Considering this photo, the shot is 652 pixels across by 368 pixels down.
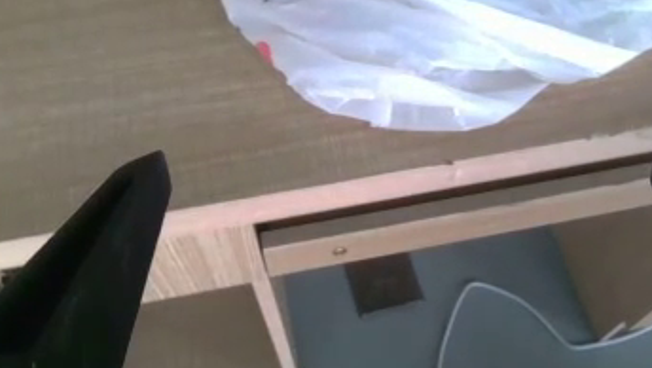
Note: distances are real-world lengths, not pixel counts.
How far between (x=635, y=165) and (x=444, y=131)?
0.591 ft

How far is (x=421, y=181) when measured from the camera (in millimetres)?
356

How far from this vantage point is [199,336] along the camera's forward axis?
2.968 ft

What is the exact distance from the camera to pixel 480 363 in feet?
3.203

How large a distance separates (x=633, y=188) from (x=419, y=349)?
1.976 feet

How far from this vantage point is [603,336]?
38.61 inches

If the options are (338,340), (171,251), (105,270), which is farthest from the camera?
(338,340)

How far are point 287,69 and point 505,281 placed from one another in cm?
79.3

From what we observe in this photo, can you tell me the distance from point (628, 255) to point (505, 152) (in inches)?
24.83

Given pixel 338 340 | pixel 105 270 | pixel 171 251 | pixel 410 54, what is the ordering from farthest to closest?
1. pixel 338 340
2. pixel 171 251
3. pixel 410 54
4. pixel 105 270

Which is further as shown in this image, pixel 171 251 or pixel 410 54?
pixel 171 251

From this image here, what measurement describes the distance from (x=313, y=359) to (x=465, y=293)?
0.893ft

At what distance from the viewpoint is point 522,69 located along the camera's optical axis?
347 mm

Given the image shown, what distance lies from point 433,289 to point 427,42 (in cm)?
76.9

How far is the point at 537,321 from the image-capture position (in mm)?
1011

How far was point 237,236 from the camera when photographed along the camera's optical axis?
0.405 metres

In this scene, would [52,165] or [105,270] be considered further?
[52,165]

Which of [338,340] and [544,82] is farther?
[338,340]

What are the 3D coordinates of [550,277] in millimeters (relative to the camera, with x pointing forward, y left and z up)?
(1048, -384, -160)

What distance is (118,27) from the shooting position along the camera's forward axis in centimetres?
41.1

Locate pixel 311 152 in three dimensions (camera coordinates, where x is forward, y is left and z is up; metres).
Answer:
(0.354, 0.006, 0.017)

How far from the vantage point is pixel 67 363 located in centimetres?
8.6

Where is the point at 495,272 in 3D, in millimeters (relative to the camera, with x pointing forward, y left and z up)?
(1053, -291, -150)
